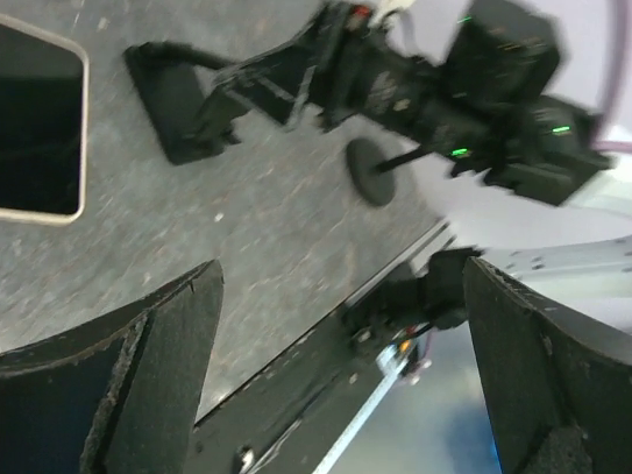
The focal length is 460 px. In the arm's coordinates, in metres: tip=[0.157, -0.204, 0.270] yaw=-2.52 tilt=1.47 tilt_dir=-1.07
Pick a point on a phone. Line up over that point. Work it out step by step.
Phone: pixel (29, 72)
Going straight down, the gripper lands at: (34, 371)
Gap right in the image ≈ -0.074 m
Gap up in the image ≈ 0.198 m
Image right, in the arm's axes = (cos(yaw), sin(yaw)) = (cos(-2.52), sin(-2.52)) = (-0.813, -0.582)
Image up, in the arm's axes = (-sin(yaw), cos(yaw)) = (0.582, -0.813)
Move = gap right · image right + gap up · image up = -0.074 · (-0.813, -0.582) + 0.198 · (0.582, -0.813) = (0.175, -0.118) m
New position = tip + move = (0.157, -0.204) + (0.175, -0.118) = (0.332, -0.322) m
Length of the move = √(0.175² + (-0.118)²) = 0.211 m
Already lined up (within 0.02 m)? 0.211 ≥ 0.02, so no
